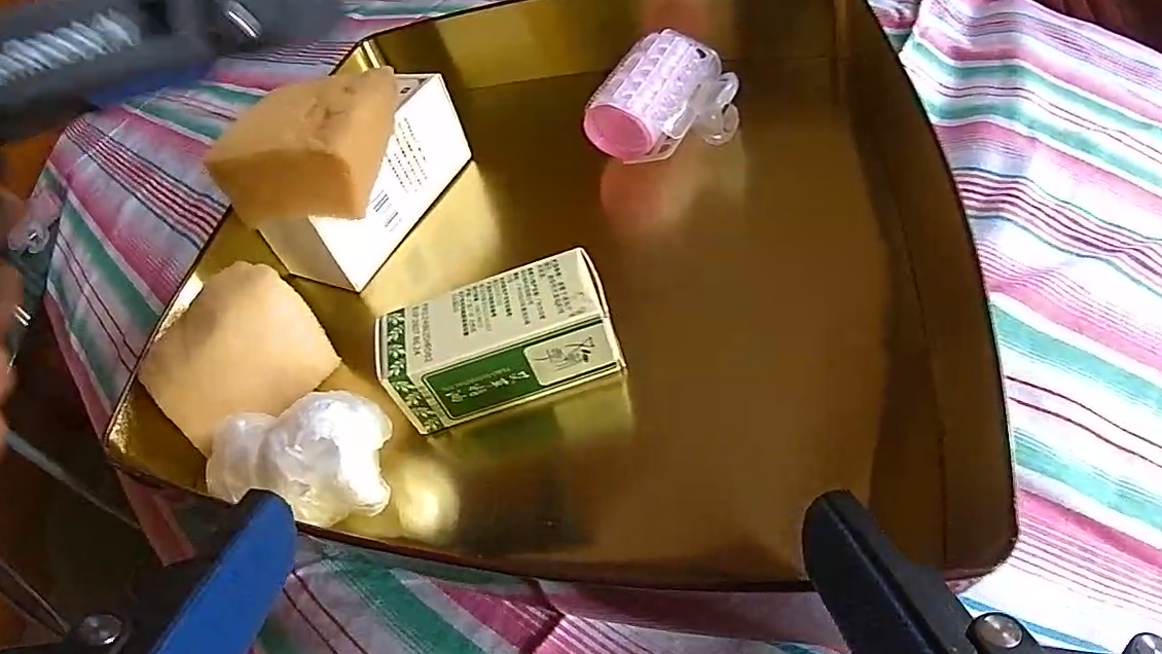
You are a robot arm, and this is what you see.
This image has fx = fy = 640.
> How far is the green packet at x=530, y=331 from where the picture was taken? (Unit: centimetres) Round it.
Roughly 19 centimetres
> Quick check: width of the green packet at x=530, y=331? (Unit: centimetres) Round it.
Roughly 4 centimetres
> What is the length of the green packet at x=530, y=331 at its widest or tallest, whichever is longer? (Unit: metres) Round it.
Roughly 0.07 metres
